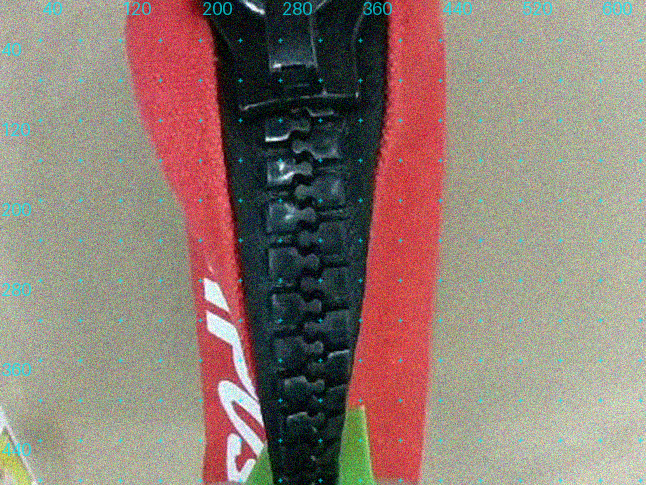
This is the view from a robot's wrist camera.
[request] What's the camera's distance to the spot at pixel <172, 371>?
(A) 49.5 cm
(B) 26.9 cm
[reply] (B) 26.9 cm
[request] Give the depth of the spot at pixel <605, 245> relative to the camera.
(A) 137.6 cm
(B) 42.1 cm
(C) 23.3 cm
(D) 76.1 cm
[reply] (C) 23.3 cm
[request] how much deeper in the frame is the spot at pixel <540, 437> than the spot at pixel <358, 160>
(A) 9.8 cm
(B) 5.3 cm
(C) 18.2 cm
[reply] (C) 18.2 cm
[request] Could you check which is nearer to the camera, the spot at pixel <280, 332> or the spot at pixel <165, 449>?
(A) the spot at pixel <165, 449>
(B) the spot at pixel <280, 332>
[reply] (B) the spot at pixel <280, 332>
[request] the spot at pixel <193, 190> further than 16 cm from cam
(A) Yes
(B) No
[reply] (B) No
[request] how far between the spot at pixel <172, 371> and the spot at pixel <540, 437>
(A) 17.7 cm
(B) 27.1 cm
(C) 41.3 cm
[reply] (A) 17.7 cm
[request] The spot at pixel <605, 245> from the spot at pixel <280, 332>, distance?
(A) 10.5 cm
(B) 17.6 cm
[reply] (B) 17.6 cm
